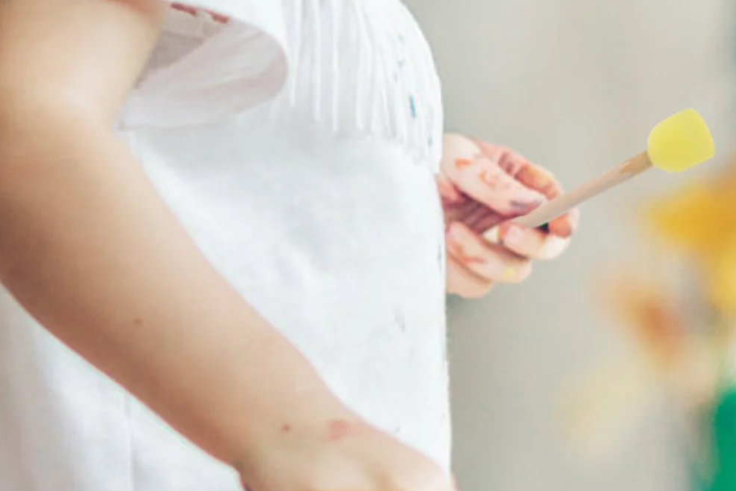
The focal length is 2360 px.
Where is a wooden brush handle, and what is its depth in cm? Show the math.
Location: (557, 206)
Edges: (452, 220), (649, 166)
Span in pixels = √((649 − 452)² + (220 − 166)²) = 204 px
Actual span ≈ 7.8 cm
Distance from the camera = focal length × actual span ÷ span in pixels = 2360 × 7.8 ÷ 204 = 90.2 cm
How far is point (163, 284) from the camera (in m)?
0.620
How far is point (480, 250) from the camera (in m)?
0.962
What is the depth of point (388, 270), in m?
0.788
